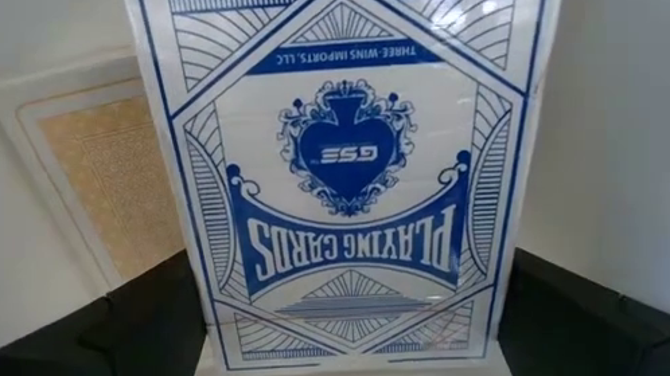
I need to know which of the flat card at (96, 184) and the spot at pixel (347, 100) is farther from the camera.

the flat card at (96, 184)

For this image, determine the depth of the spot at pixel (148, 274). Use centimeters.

around 8.3 centimeters

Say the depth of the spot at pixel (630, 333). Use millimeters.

around 65 millimeters

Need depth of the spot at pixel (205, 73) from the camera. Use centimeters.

around 6.9 centimeters

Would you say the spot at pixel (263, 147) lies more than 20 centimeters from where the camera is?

no

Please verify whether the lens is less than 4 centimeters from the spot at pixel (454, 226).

no

